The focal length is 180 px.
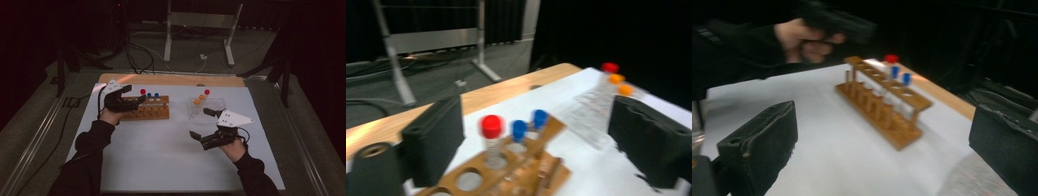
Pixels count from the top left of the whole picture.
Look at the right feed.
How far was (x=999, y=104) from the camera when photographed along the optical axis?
63.15 inches

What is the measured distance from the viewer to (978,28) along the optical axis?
129.1cm

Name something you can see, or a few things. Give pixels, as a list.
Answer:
- wooden rack (884, 110)

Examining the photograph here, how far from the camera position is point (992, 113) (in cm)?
7.5

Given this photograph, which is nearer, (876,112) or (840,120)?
(876,112)

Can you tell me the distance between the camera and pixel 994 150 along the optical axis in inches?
2.91

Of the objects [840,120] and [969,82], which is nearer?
[840,120]

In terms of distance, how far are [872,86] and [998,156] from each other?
434 mm

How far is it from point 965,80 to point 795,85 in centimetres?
159.9

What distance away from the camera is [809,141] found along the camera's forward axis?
329 mm

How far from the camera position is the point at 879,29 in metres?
1.437

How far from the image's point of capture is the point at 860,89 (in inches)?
15.01

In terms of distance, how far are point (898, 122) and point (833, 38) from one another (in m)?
0.204

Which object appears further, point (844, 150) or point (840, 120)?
point (840, 120)

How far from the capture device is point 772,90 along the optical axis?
458mm

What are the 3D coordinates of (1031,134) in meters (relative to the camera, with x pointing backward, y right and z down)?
(-0.061, 0.057, 0.013)

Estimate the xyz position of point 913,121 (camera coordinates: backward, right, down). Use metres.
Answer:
(-0.329, 0.091, 0.044)

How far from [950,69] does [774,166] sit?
162.3cm
